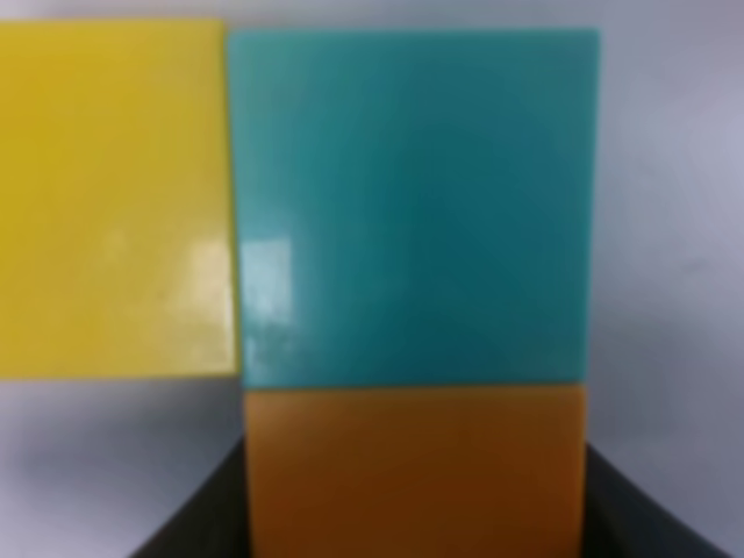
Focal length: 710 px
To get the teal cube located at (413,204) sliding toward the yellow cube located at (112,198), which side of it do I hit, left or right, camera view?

right

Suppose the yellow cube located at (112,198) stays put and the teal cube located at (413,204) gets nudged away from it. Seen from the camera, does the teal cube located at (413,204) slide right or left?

right

